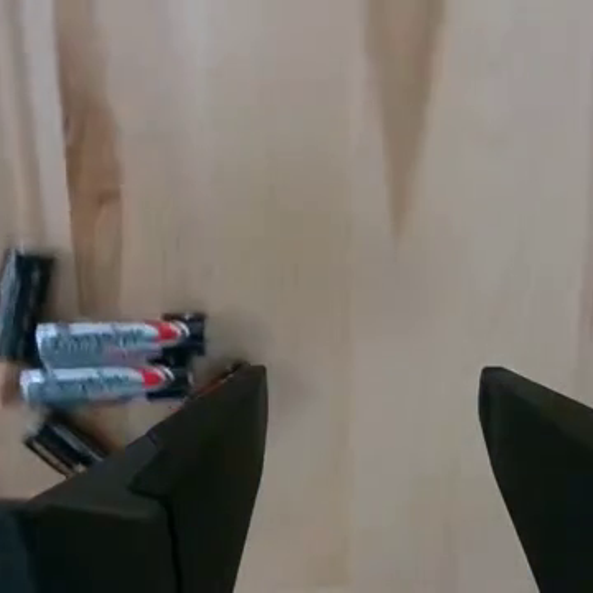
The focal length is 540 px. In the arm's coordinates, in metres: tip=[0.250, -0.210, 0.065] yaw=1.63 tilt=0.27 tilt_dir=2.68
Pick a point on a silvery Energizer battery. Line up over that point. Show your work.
Silvery Energizer battery: at (56, 387)
Where the gripper would land: (328, 326)
Error right in the image: about -0.091 m
Error up in the image: about -0.015 m
Image right, in the arm's axes = (cos(yaw), sin(yaw)) = (cos(1.63), sin(1.63)) = (-0.059, 0.998)
Image up, in the arm's axes = (-sin(yaw), cos(yaw)) = (-0.998, -0.059)
Move = error right * image right + error up * image up = -0.091 * (-0.059, 0.998) + (-0.015) * (-0.998, -0.059) = (0.020, -0.090) m
Goal = tip + move = (0.250, -0.210) + (0.020, -0.090) = (0.270, -0.300) m
Distance to move = sqrt(0.020^2 + (-0.090)^2) = 0.092 m
Lined up before moving (within 0.02 m)? 0.092 >= 0.02, so no
